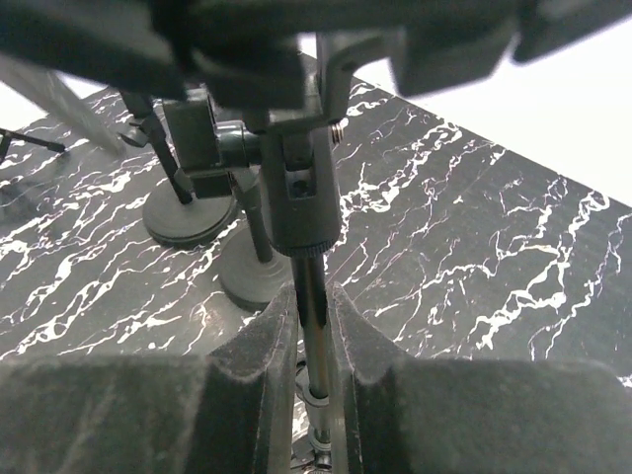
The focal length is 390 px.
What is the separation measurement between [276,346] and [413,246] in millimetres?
384

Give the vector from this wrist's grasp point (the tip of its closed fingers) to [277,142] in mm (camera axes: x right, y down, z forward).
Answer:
(-8, -43, -56)

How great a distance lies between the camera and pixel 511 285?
0.415 m

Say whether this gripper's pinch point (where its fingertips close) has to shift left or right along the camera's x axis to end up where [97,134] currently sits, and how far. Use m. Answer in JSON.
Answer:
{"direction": "left", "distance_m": 0.075}

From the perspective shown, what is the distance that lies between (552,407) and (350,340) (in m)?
0.061

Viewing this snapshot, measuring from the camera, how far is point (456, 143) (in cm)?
55.6

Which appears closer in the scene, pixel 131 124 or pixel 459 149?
pixel 131 124

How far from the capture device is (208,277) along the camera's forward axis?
434 mm

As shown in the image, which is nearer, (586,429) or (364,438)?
(586,429)

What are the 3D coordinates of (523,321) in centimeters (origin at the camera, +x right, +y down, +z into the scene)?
(21.1, 8.2, 39.0)

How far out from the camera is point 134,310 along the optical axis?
41.3cm

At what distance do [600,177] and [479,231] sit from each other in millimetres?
179

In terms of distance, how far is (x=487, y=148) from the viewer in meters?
0.548

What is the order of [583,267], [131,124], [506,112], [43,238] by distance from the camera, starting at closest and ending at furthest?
[131,124] < [583,267] < [43,238] < [506,112]

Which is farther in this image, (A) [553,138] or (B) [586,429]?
(A) [553,138]

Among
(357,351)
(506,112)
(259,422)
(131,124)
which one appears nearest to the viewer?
(259,422)

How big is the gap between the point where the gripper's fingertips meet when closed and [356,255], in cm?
30.1

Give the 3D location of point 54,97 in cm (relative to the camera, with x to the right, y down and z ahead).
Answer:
(-8.1, -4.5, 11.9)

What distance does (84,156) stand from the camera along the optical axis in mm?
568

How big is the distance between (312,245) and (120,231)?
445 mm

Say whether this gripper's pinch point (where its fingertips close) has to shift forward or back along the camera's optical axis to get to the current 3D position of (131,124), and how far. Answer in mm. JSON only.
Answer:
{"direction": "forward", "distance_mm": 218}

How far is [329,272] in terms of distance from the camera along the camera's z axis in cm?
43.4

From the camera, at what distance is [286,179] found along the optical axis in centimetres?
9.9

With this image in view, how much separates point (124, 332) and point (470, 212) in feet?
1.370

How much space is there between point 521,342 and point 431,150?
0.288m

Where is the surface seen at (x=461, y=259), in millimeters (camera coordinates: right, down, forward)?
(164, 21, 437)

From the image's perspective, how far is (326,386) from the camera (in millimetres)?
159
